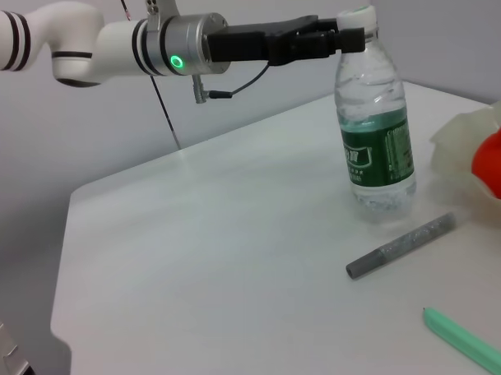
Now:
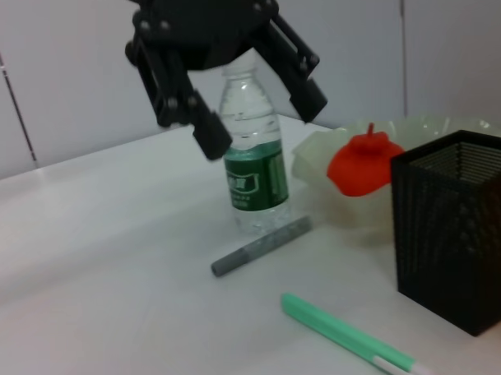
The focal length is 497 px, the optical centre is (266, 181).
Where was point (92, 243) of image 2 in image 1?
[231, 232]
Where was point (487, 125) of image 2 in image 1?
out of view
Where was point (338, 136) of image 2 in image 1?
[483, 116]
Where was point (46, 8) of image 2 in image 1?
out of view
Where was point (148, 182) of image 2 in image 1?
[279, 167]
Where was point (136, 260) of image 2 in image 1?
[272, 254]
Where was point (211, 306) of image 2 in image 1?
[348, 312]
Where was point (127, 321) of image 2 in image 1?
[266, 321]
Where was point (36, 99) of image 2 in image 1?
[174, 85]
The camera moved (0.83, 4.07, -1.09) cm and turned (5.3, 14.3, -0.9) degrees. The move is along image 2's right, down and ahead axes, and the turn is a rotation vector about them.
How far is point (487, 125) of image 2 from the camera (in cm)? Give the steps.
Same point in image 1: out of view, so can't triangulate
Depth by eye ~ 52.1 cm
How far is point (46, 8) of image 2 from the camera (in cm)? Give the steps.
Same point in image 1: out of view, so can't triangulate
Depth by eye ~ 76.9 cm
